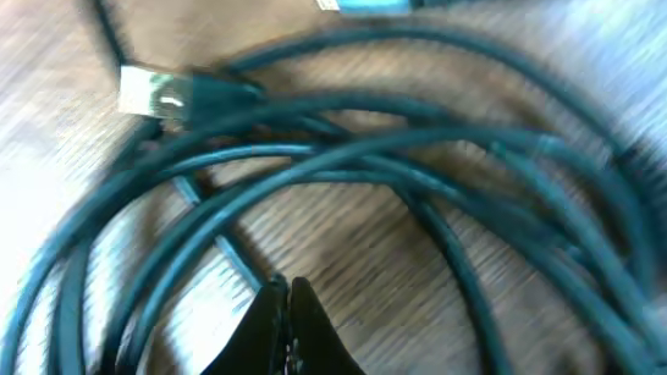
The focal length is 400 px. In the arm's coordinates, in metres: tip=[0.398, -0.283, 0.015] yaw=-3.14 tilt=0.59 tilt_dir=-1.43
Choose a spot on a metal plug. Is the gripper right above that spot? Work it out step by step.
Metal plug: pixel (159, 92)
Where the gripper would land: (294, 280)
Offset right in the picture ≈ -0.032 m
Offset up in the picture ≈ 0.049 m
Picture right, in the arm's axes = (cos(yaw), sin(yaw)) = (cos(-3.14), sin(-3.14)) = (-1.000, -0.002)
Picture up, in the arm's axes = (-sin(yaw), cos(yaw)) = (0.002, -1.000)
Move = offset right × picture right + offset up × picture up = -0.032 × (-1.000, -0.002) + 0.049 × (0.002, -1.000) = (0.032, -0.049) m
Target = tip + move = (0.398, -0.283) + (0.032, -0.049) = (0.430, -0.332) m
Distance to move = √(0.032² + (-0.049)²) = 0.059 m
Lined up (within 0.02 m)? 0.059 ≥ 0.02, so no
